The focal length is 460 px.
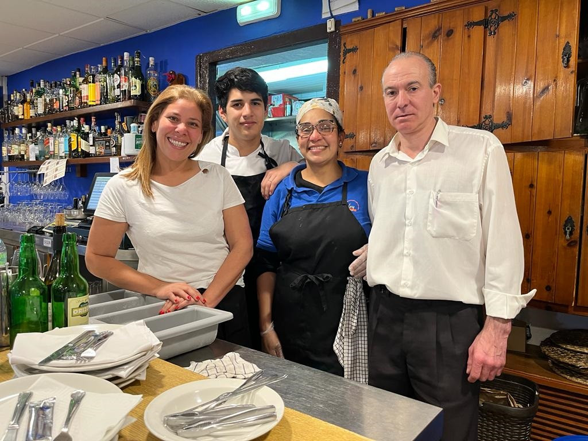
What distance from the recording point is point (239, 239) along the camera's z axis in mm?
1767

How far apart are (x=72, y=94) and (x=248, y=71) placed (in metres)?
3.40

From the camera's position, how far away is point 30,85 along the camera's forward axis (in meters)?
5.48

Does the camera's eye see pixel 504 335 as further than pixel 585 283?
No

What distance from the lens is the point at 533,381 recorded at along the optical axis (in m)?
2.30

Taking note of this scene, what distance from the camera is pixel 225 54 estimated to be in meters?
3.76

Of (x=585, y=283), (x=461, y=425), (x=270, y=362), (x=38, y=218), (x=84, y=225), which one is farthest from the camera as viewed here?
(x=38, y=218)

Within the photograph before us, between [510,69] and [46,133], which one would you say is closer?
[510,69]

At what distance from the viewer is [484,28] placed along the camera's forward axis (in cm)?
230

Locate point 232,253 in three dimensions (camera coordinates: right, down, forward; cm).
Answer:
(-24, 13, 174)

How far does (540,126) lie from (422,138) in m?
0.83

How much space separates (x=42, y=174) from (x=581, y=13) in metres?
5.58

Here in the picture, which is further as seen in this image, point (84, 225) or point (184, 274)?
point (84, 225)

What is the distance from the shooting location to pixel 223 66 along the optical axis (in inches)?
162

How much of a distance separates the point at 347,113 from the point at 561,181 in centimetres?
126

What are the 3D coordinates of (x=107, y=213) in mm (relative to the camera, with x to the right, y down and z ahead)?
(-665, -26, 1629)

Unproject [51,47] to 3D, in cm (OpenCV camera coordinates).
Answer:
(-258, -184, 486)

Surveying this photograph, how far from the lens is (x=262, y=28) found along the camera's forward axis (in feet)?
11.7

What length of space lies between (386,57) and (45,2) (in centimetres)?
275

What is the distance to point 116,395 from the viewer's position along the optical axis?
79 cm

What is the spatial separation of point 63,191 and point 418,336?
5.05m

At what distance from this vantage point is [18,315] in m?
1.17

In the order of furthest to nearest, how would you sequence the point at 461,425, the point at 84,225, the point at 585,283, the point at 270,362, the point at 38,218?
the point at 38,218
the point at 84,225
the point at 585,283
the point at 461,425
the point at 270,362
